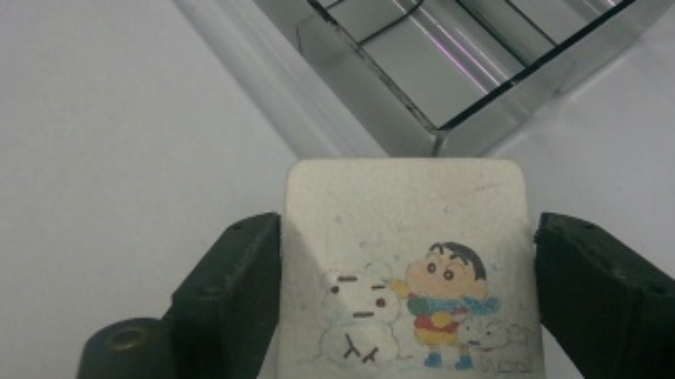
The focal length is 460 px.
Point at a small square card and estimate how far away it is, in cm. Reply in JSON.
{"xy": [411, 321], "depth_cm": 8.9}
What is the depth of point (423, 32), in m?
0.17
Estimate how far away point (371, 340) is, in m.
0.09
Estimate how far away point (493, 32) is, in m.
0.17
